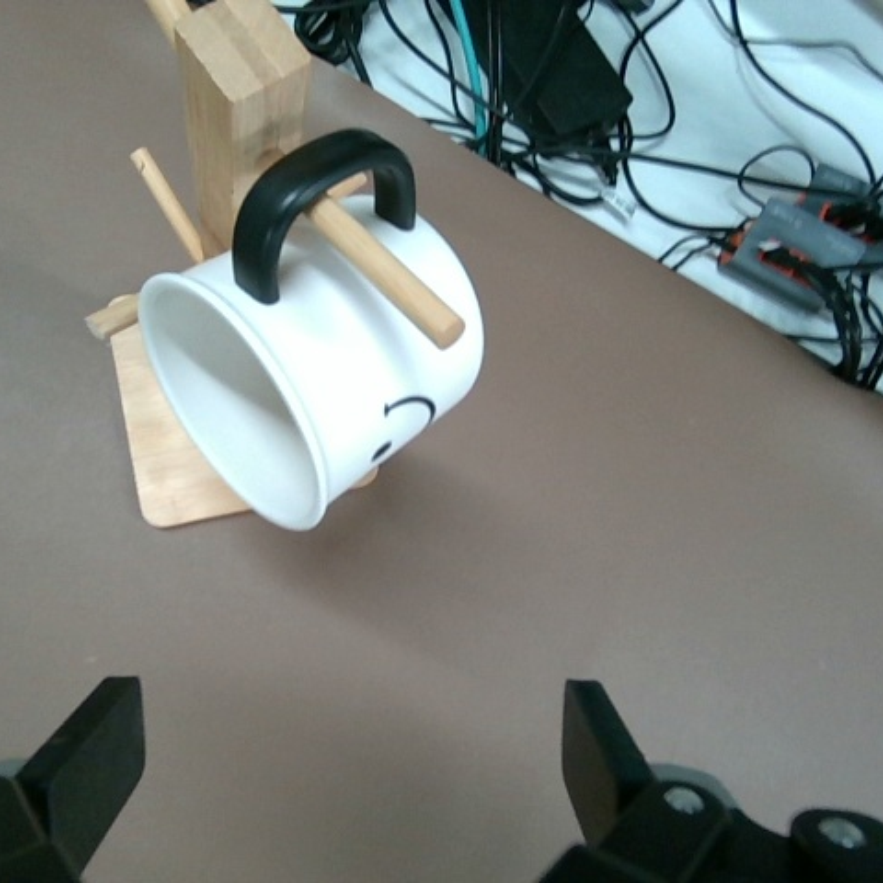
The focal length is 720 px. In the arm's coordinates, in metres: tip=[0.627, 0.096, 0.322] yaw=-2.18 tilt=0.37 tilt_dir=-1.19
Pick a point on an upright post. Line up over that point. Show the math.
Upright post: pixel (236, 92)
Going straight down, the gripper lands at: (284, 649)
Error right in the picture ~ -0.030 m
Error up in the picture ~ 0.146 m
Picture right, in the arm's axes = (cos(yaw), sin(yaw)) = (cos(-2.18), sin(-2.18)) = (-0.572, -0.820)
Picture up, in the arm's axes = (-sin(yaw), cos(yaw)) = (0.820, -0.572)
Move = error right * picture right + error up * picture up = -0.030 * (-0.572, -0.820) + 0.146 * (0.820, -0.572) = (0.137, -0.059) m
Goal = tip + move = (0.627, 0.096) + (0.137, -0.059) = (0.764, 0.037) m
Length of the move = sqrt(0.137**2 + (-0.059)**2) = 0.149 m
Lined up already (within 0.02 m)? 0.149 >= 0.02, so no
